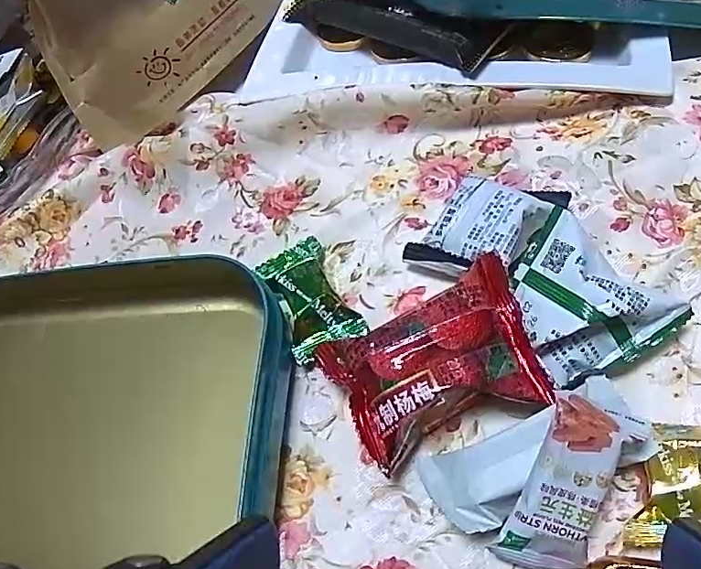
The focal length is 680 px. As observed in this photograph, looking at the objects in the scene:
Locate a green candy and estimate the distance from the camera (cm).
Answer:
(305,299), 28.5 cm

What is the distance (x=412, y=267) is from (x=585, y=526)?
5.39 inches

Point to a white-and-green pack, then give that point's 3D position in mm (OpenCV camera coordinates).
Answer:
[588, 299], at (84, 5, 231)

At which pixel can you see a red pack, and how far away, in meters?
(442, 359), 0.236 meters

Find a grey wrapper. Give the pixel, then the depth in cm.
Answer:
(479, 482), 22.3 cm

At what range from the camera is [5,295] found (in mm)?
336

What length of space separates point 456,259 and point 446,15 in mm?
134

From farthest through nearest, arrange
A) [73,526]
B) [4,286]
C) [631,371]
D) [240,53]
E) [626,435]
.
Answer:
[240,53] → [4,286] → [73,526] → [631,371] → [626,435]

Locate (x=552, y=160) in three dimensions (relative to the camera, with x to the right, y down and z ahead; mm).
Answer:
(90, -58, 298)

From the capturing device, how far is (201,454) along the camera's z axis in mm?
278

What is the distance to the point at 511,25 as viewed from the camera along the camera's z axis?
32.8 cm

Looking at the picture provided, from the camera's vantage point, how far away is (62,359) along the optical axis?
0.324m

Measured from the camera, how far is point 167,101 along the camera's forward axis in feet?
1.229

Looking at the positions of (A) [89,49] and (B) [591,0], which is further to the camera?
(A) [89,49]

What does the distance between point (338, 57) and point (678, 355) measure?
0.823ft

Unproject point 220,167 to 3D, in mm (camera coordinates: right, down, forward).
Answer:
(-69, -61, 349)

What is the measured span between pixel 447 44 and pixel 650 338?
177 mm

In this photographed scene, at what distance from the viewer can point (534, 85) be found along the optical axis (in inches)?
12.24

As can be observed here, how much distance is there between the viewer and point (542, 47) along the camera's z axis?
1.101 feet

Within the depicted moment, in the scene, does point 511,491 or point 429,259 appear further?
point 429,259

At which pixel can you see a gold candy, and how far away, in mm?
(680, 482), 205 mm

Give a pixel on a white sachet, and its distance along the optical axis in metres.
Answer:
(566, 491), 0.203 metres

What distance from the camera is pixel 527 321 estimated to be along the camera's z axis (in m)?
0.245
